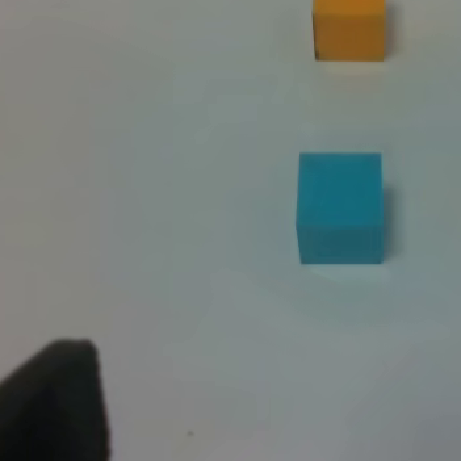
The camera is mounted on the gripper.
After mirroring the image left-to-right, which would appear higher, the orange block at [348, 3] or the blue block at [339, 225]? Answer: the orange block
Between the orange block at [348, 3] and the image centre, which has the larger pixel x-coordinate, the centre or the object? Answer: the object
